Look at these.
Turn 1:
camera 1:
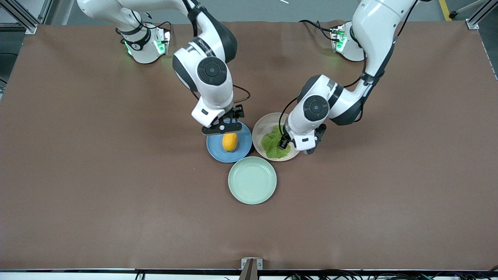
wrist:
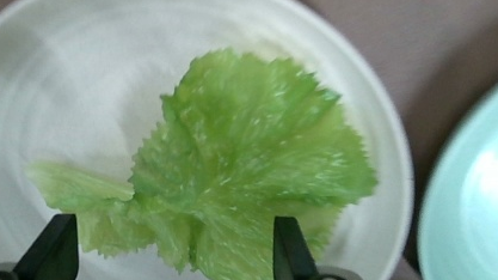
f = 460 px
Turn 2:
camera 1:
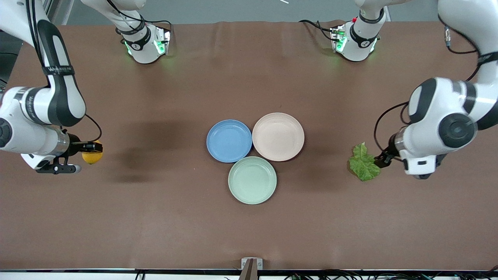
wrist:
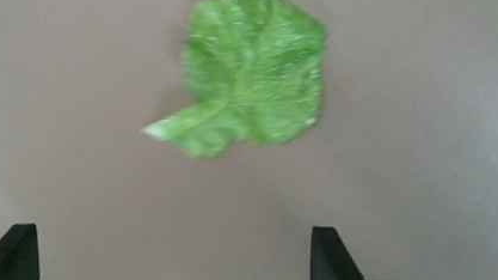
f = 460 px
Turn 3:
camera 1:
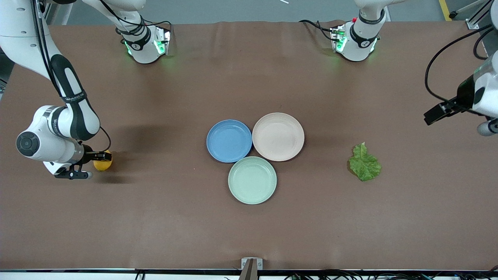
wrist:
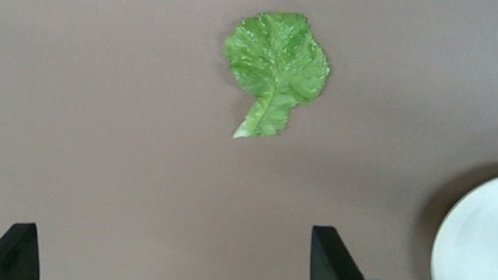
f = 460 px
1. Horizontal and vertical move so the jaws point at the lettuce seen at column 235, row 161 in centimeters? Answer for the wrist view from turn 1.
right by 2, up by 3
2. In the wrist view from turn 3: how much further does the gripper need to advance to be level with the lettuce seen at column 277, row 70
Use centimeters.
41
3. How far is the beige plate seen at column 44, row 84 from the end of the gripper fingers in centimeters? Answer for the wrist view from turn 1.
10
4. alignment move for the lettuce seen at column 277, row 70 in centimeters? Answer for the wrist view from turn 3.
right by 10, up by 3
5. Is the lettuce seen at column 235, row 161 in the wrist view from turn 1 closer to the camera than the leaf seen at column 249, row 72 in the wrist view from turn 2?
Yep.
